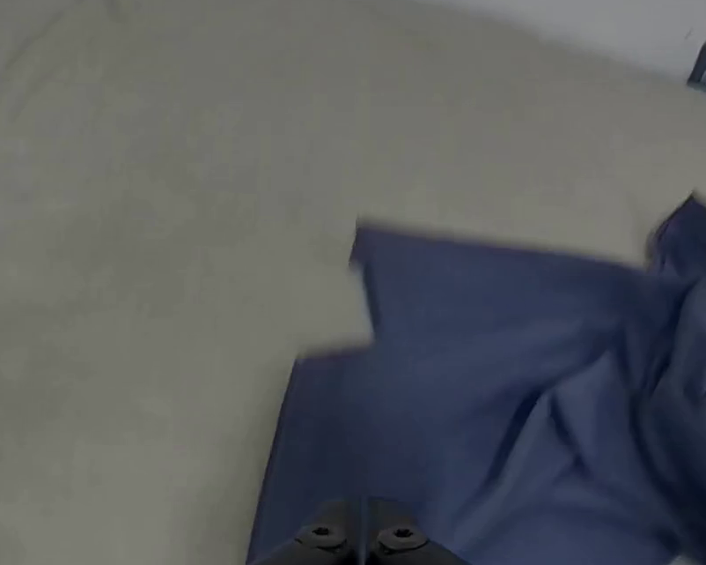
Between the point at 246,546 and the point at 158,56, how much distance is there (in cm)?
49.5

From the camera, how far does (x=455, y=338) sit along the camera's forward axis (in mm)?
271

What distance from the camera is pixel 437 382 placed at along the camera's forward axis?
248mm

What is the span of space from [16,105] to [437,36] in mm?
586

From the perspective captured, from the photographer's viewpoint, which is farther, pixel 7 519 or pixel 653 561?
pixel 653 561

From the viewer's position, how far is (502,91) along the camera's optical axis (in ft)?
1.864

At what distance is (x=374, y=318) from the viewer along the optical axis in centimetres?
27.9

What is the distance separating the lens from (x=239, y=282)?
0.282m

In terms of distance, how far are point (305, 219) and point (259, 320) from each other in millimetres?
91

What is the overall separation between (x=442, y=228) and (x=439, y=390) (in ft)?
0.451

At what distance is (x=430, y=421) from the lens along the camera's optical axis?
234 mm

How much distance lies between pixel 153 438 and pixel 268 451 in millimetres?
53

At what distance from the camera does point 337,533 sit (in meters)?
0.092

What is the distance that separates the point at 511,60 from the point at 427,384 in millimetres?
621

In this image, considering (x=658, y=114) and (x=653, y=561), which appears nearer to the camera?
(x=653, y=561)

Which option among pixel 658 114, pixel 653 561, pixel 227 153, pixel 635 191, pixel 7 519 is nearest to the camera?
pixel 7 519

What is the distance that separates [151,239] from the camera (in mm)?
296

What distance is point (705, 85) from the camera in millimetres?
965

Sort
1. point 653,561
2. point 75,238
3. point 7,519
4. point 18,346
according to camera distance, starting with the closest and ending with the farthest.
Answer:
point 7,519 < point 653,561 < point 18,346 < point 75,238

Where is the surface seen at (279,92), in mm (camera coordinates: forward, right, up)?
(458, -72, 182)

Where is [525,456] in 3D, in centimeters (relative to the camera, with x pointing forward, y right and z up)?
(22.5, 8.3, -8.5)

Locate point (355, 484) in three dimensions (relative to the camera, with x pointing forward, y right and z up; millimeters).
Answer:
(210, 1, -89)
